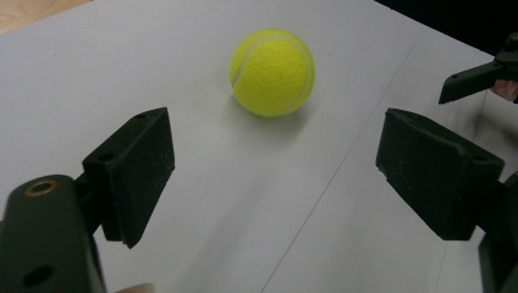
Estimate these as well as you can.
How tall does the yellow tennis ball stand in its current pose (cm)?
It's 6.4 centimeters tall.
